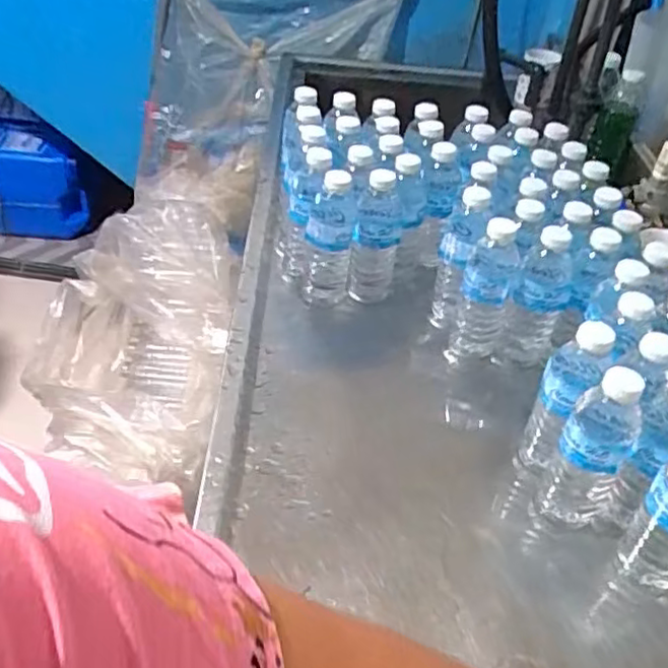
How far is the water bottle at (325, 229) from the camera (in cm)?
84.9
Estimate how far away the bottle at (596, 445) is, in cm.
60.7
